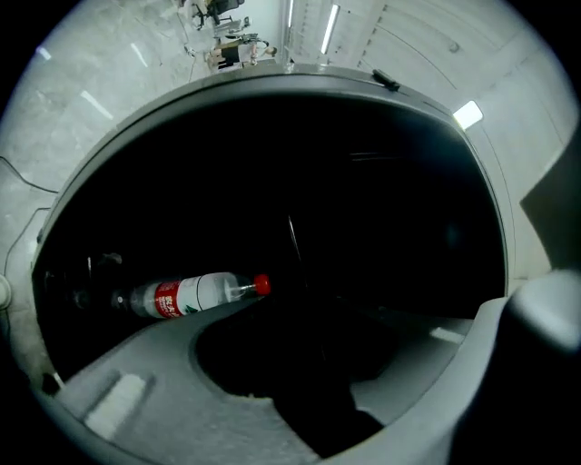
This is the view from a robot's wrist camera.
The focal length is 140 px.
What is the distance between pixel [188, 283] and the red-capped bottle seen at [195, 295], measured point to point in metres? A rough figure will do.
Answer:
~0.02 metres
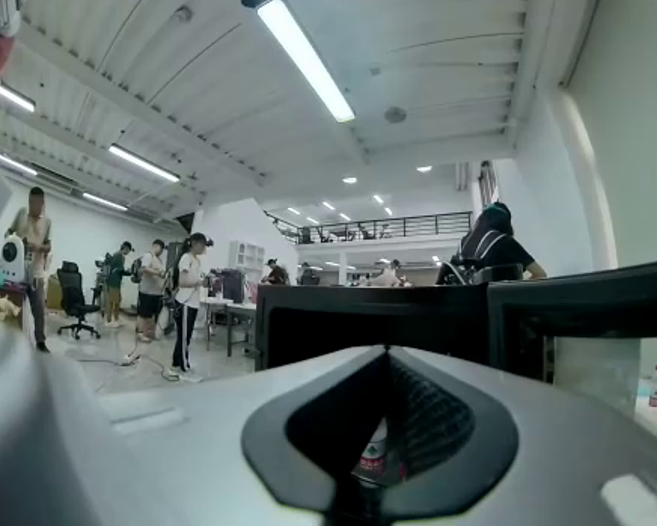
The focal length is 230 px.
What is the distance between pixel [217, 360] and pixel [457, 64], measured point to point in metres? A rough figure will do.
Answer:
~4.44 metres
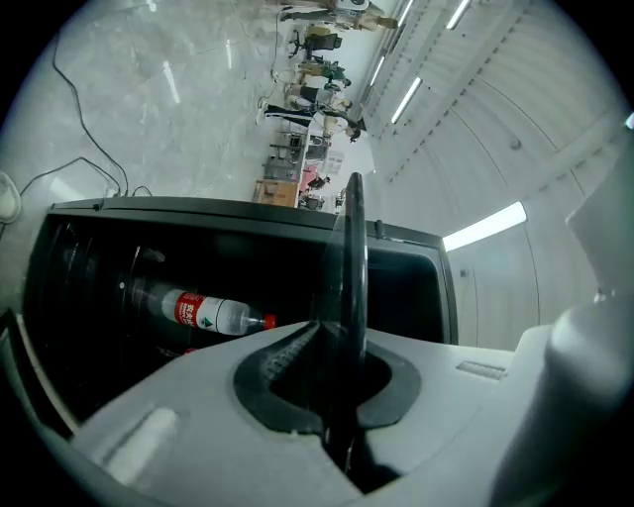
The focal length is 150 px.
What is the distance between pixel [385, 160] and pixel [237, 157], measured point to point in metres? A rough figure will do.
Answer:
~3.74 metres
